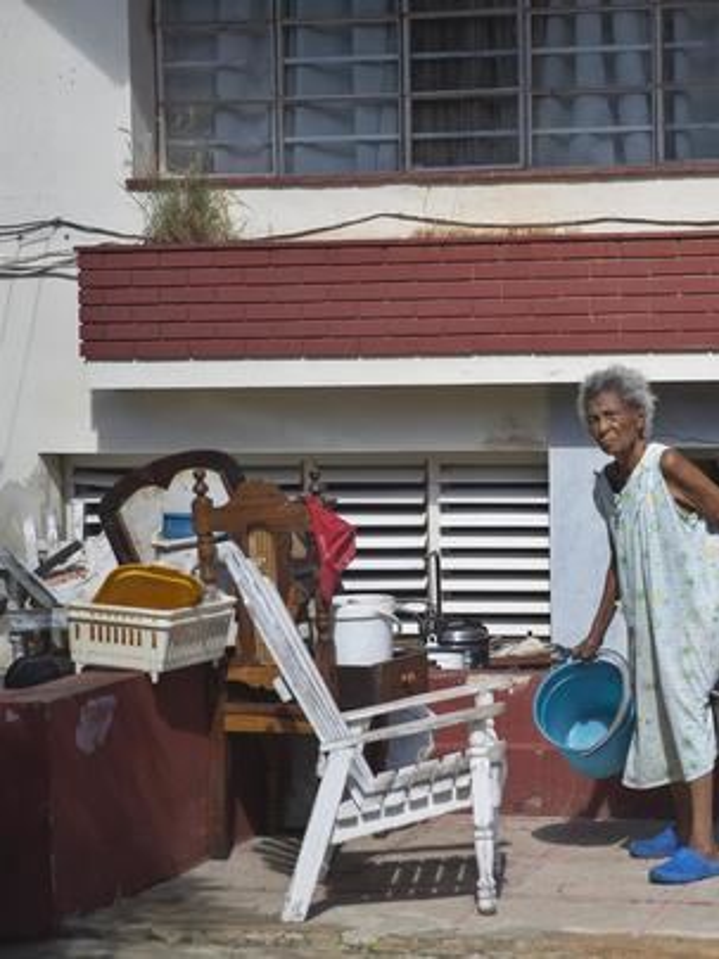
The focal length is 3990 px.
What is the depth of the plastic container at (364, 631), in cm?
1413.0
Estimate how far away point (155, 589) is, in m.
13.072
